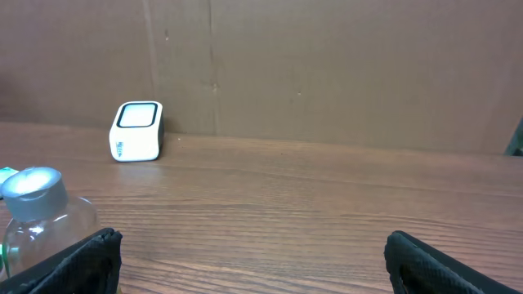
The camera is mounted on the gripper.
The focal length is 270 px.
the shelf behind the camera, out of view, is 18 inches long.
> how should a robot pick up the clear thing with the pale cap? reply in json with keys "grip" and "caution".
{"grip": "close gently around the sides and keep it upright", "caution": "don't squeeze too hard, the clear body could dent or slip"}
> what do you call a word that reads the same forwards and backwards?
it's called a palindrome.
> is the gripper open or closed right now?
it's open, with a wide gap between its fingers.
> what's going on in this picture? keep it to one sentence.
a gripper's two dark fingers are over a brown wooden surface with a clear, pale-capped bottle on the left and a small white object with a dark top further back.
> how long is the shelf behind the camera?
18 inches
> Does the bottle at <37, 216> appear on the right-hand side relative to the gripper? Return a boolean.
False
